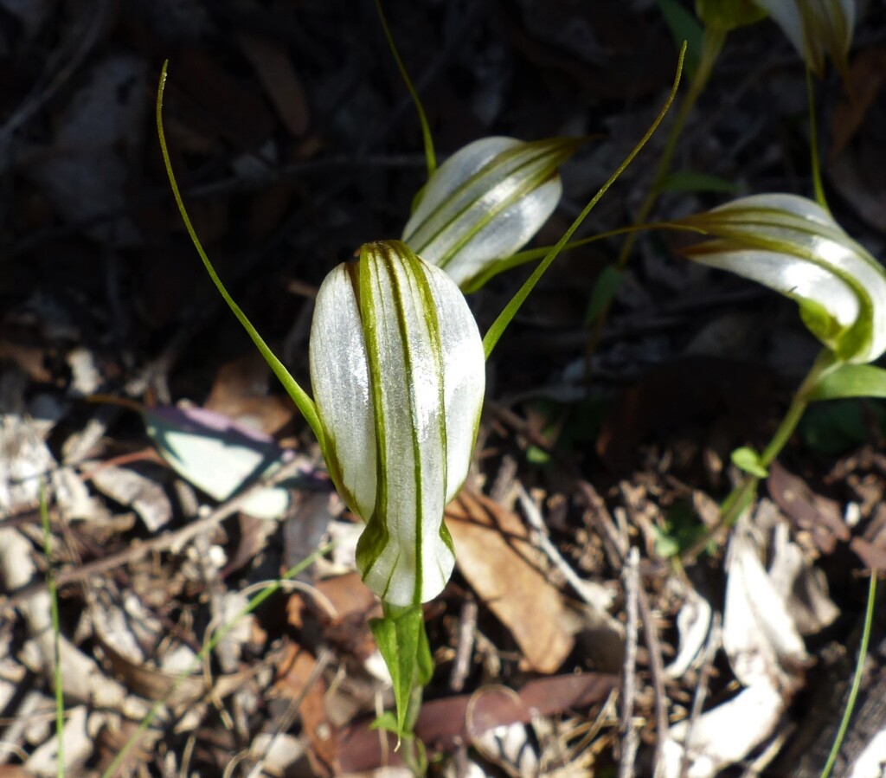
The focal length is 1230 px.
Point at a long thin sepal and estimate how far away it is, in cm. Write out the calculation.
Position in the image: (221, 287)
Opposite edges: (162, 69), (322, 446)
Apparent size = sqrt((322 - 162)^2 + (446 - 69)^2) = 410 px
Physical size: about 2.9 cm
Depth = focal length * physical size / apparent size = 1230 * 2.9 / 410 = 8.7 cm
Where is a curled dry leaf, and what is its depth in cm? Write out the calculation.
Position in the image: (510, 579)
Opposite edges: (462, 491), (561, 664)
Apparent size = sqrt((561 - 462)^2 + (664 - 491)^2) = 199 px
Physical size: about 2.4 cm
Depth = focal length * physical size / apparent size = 1230 * 2.4 / 199 = 14.8 cm
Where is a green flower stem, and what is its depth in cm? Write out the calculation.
Position in the image: (664, 162)
Opposite edges: (587, 356), (720, 29)
Apparent size = sqrt((720 - 587)^2 + (356 - 29)^2) = 353 px
Physical size: about 3.9 cm
Depth = focal length * physical size / apparent size = 1230 * 3.9 / 353 = 13.6 cm
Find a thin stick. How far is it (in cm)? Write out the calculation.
Position in the image: (645, 612)
Opposite edges: (589, 484), (661, 768)
Apparent size = sqrt((661 - 589)^2 + (768 - 484)^2) = 293 px
Physical size: about 3.6 cm
Depth = focal length * physical size / apparent size = 1230 * 3.6 / 293 = 15.1 cm
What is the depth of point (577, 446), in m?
0.165
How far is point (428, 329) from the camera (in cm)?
8.5
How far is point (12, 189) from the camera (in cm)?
17.6
